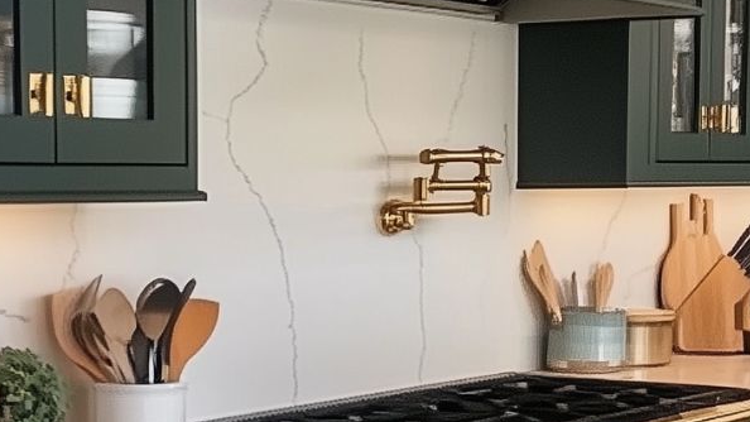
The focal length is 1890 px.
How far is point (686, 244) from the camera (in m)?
5.223
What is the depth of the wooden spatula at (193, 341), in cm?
343.9
